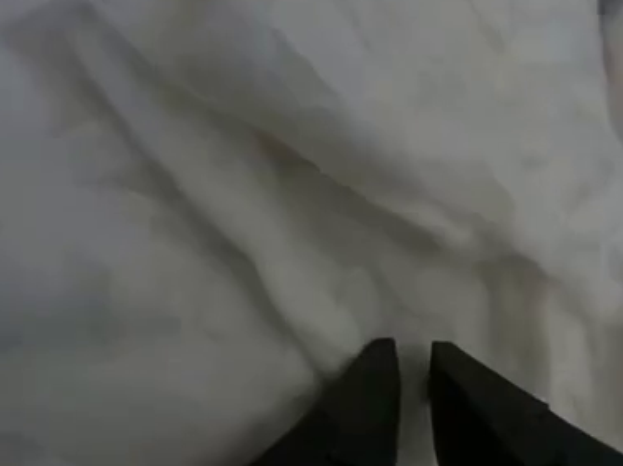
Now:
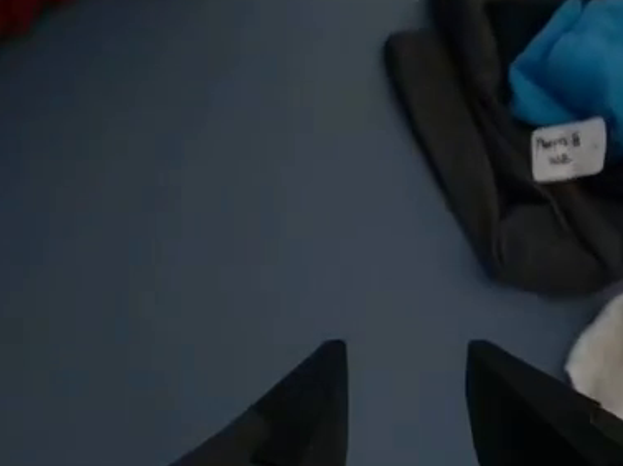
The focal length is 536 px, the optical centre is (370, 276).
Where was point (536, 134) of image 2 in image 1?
out of view
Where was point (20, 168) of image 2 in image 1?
out of view
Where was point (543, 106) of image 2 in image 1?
out of view
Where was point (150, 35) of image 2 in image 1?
out of view
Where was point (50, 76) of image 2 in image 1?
out of view
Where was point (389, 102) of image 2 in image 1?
out of view
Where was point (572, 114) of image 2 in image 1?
out of view
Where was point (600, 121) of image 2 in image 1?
out of view
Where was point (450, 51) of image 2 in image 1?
out of view
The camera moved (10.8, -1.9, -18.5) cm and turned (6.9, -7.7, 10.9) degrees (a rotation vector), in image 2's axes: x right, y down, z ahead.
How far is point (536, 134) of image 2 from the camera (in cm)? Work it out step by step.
In image 1: out of view, so can't triangulate
Depth ≈ 37.4 cm
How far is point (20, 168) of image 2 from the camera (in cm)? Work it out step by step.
In image 1: out of view, so can't triangulate
Depth ≈ 28.8 cm
